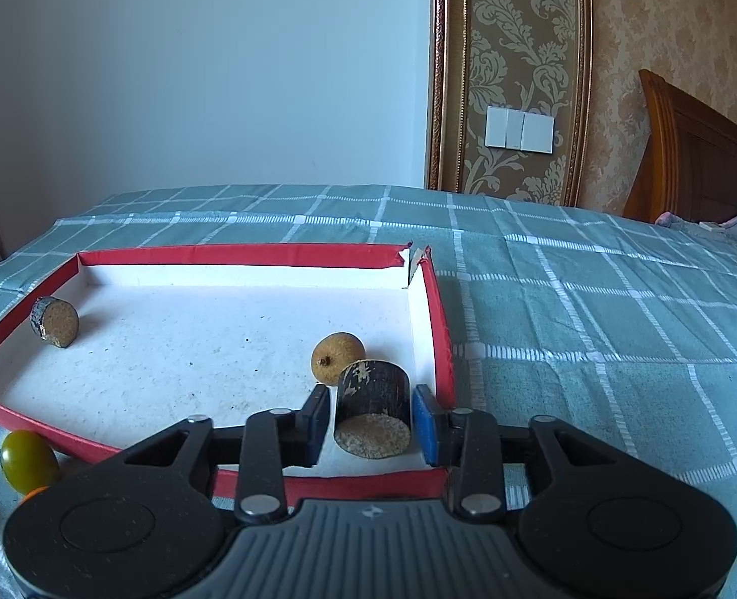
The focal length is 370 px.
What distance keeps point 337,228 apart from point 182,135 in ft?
1.873

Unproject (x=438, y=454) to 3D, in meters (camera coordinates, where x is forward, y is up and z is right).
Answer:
(0.093, -0.041, 0.018)

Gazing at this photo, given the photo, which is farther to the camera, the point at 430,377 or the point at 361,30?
the point at 361,30

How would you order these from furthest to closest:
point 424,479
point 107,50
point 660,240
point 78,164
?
point 78,164, point 107,50, point 660,240, point 424,479

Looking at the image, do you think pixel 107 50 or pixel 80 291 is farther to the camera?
pixel 107 50

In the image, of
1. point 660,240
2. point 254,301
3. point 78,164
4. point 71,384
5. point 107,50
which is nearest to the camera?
point 71,384

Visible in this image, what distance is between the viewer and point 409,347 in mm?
234

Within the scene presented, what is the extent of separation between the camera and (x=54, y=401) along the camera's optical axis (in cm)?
17.1

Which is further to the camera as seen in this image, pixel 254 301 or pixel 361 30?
pixel 361 30

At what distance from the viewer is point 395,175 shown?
2.718 feet

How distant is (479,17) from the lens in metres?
0.593

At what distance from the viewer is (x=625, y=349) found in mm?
232

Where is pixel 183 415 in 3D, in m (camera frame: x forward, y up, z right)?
(0.180, -0.063, -0.100)

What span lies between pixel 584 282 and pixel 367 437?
287 mm

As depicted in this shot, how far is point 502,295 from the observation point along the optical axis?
0.296 meters

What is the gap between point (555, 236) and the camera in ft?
1.374

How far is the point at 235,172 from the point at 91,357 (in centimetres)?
66.8

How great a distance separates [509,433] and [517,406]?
11.8 cm

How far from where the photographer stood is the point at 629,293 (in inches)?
12.01

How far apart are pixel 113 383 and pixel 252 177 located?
2.272 feet

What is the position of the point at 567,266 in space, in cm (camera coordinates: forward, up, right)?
(34.8, 3.5, 20.4)

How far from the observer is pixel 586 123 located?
730 mm

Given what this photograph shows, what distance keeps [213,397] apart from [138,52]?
2.816 feet
